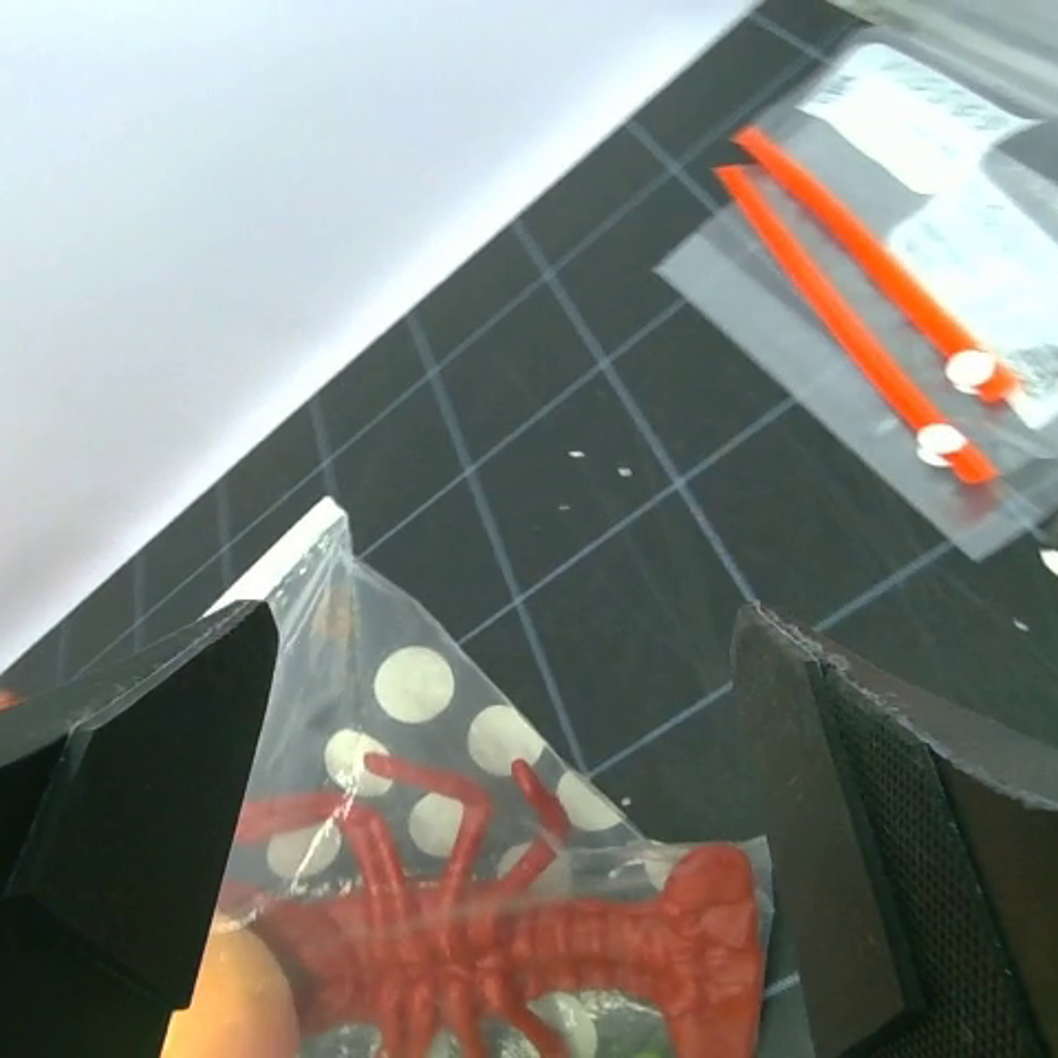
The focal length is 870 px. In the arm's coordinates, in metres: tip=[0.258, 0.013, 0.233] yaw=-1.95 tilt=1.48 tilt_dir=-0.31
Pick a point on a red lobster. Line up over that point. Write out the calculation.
Red lobster: pixel (679, 964)
Where the gripper would land: (885, 862)
Gap right in the picture ≈ -0.078 m
Gap up in the picture ≈ -0.028 m
Picture right, in the arm's axes = (cos(yaw), sin(yaw)) = (cos(-1.95), sin(-1.95)) = (-0.370, -0.929)
Picture up, in the arm's axes = (-sin(yaw), cos(yaw)) = (0.929, -0.370)
Move = gap right * picture right + gap up * picture up = -0.078 * (-0.370, -0.929) + (-0.028) * (0.929, -0.370) = (0.003, 0.083) m
Goal = tip + move = (0.258, 0.013) + (0.003, 0.083) = (0.261, 0.096) m
Distance to move = sqrt(0.003^2 + 0.083^2) = 0.083 m
Lined up before moving (within 0.02 m)? 0.083 >= 0.02, so no
